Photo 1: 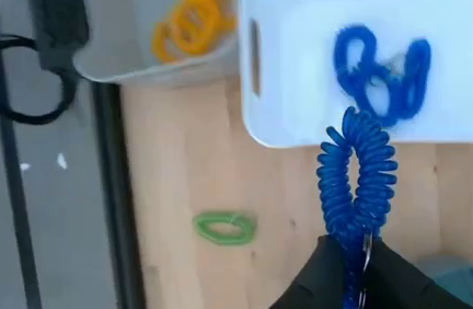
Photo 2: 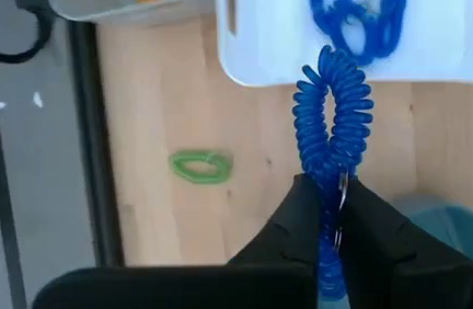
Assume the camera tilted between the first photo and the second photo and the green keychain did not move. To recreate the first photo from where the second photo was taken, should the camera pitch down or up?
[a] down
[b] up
[b]
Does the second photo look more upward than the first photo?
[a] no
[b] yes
[a]
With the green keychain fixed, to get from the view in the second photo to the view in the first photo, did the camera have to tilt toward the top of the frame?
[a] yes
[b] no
[a]
